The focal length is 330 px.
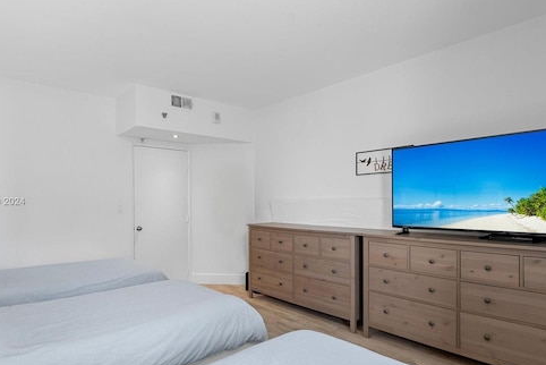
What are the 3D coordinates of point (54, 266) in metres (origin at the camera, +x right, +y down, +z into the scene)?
(-2.13, 0.82, 3.02)

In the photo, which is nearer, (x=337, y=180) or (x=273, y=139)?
(x=337, y=180)

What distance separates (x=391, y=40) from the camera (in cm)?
301

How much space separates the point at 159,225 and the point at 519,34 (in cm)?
427

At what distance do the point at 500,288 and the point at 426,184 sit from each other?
0.97m

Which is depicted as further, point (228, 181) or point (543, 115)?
point (228, 181)

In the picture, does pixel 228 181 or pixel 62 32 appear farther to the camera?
pixel 228 181

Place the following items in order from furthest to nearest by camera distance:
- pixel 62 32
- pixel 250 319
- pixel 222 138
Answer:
pixel 222 138
pixel 62 32
pixel 250 319

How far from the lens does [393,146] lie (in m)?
3.54

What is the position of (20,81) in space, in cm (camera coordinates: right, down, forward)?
(-276, -111, 347)

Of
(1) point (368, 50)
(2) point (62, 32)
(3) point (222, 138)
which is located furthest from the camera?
(3) point (222, 138)

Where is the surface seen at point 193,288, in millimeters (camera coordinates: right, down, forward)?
(-595, 787, 2380)

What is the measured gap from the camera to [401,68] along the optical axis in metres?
3.52

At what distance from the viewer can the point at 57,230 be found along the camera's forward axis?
3612 millimetres

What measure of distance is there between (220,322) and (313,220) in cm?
247

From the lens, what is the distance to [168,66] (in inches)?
129

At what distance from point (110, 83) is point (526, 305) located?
4196 mm

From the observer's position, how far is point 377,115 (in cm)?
369

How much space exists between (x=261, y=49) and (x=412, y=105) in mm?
1579

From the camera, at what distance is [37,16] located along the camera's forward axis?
2.32 m

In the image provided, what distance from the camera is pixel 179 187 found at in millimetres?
4813

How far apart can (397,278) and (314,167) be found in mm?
1767

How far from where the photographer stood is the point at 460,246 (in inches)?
102
